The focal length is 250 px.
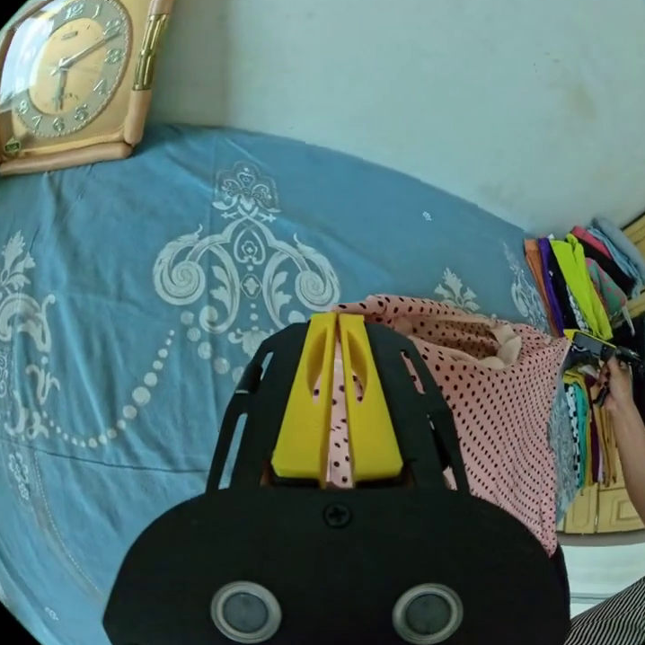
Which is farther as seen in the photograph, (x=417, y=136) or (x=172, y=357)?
(x=417, y=136)

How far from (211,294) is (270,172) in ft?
1.022

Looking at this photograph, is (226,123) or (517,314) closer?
(226,123)

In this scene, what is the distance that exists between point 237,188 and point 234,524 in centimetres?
52.5

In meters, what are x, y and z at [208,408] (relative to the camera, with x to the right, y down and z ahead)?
(-0.152, 0.113, 0.307)

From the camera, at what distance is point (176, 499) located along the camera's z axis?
245 mm

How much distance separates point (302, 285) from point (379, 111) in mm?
516

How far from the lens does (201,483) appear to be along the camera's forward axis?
26.5 cm

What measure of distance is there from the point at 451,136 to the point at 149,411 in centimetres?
94.2

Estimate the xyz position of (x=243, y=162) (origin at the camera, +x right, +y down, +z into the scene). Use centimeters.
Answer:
(-17.5, -34.7, 47.3)

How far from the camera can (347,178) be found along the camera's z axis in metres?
0.567

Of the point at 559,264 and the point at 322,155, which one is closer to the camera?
the point at 322,155

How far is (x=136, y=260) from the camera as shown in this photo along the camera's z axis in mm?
332

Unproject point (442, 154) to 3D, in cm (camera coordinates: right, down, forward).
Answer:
(36.3, -52.5, 62.5)

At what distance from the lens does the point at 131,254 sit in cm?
33.1

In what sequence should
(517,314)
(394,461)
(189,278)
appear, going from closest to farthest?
1. (394,461)
2. (189,278)
3. (517,314)

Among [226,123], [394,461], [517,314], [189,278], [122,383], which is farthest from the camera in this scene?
[517,314]

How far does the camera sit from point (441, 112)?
19.45 inches

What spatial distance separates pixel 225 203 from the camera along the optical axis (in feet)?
1.383

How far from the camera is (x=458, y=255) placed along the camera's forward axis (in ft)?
2.059

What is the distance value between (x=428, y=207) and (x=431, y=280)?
0.268m

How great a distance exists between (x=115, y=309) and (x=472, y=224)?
97.8cm

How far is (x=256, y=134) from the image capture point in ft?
1.709
